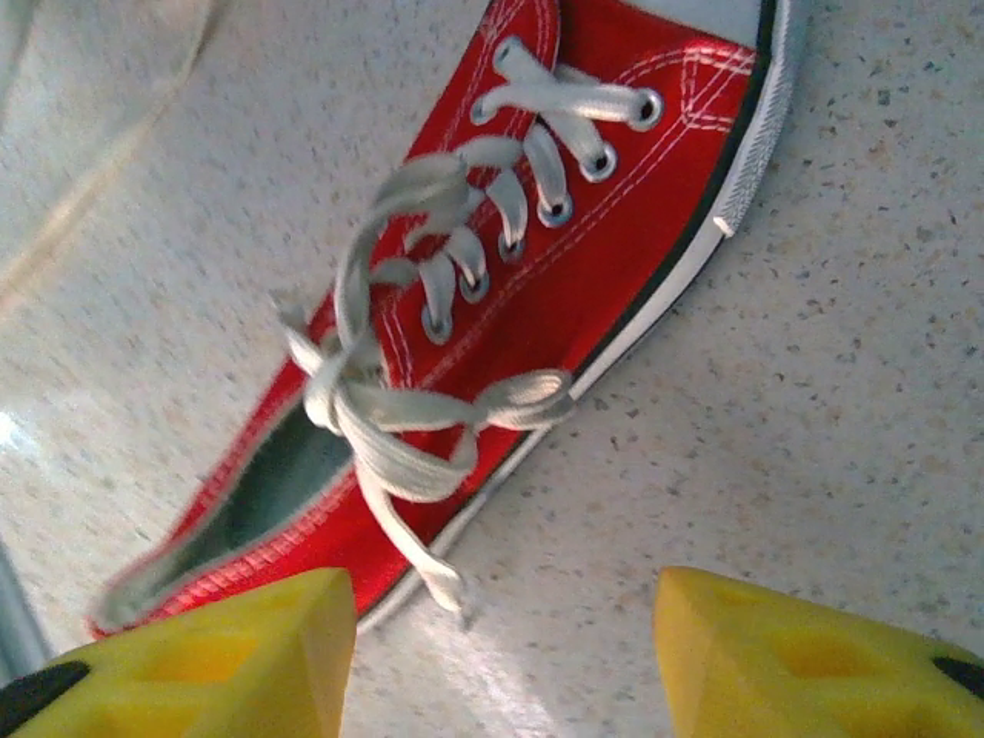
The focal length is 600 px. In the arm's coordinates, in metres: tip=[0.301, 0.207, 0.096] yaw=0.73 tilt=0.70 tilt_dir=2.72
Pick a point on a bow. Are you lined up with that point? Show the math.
Bow: at (375, 403)
Spot straight below the gripper: (599, 542)
Error right in the image: about -0.029 m
Error up in the image: about 0.032 m
Image right, in the arm's axes = (cos(yaw), sin(yaw)) = (cos(0.73), sin(0.73)) = (0.745, 0.667)
Image up, in the arm's axes = (-sin(yaw), cos(yaw)) = (-0.667, 0.745)
Move = error right * image right + error up * image up = -0.029 * (0.745, 0.667) + 0.032 * (-0.667, 0.745) = (-0.043, 0.004) m
Target = tip + move = (0.301, 0.207) + (-0.043, 0.004) = (0.258, 0.211) m
Length of the move = sqrt((-0.043)^2 + 0.004^2) = 0.043 m
Lined up (within 0.02 m)? 0.043 >= 0.02, so no
